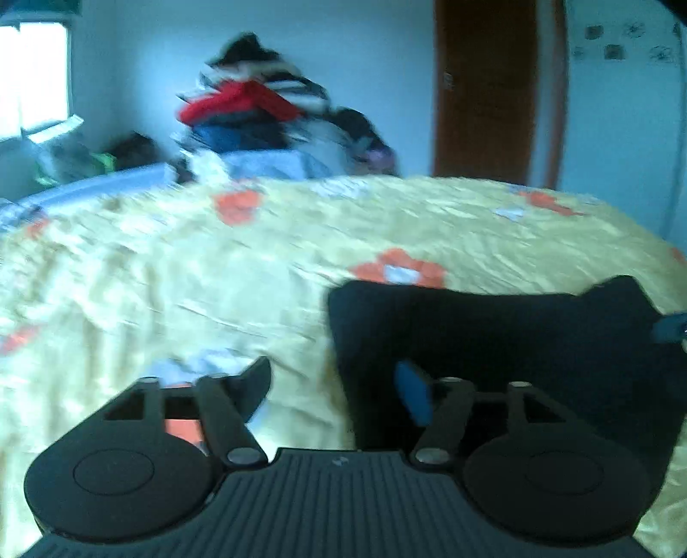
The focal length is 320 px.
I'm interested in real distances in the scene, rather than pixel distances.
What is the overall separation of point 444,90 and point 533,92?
0.744 metres

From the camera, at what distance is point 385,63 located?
185.4cm

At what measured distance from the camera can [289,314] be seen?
0.837 ft

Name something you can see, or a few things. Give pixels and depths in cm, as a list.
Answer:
- yellow flowered bedspread [215,275]: 30.4 cm
- brown door [485,90]: 185.8 cm

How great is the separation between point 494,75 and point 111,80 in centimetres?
309.0

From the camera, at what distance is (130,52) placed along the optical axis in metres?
1.651

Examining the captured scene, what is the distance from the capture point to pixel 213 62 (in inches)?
58.68

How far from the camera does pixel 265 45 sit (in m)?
1.772

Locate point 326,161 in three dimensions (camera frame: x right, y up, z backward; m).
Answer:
(-0.078, 0.706, -1.688)

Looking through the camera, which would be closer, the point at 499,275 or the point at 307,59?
the point at 499,275

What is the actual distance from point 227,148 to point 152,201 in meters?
1.077

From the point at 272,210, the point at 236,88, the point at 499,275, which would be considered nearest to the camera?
the point at 499,275

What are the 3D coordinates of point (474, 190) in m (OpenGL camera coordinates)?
(0.255, 0.186, -0.550)

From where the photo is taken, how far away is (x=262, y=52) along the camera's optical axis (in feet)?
5.141

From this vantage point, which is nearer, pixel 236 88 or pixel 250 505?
pixel 250 505

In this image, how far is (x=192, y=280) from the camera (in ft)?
0.977

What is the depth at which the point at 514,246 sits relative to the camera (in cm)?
35.7

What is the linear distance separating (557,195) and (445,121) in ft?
5.913
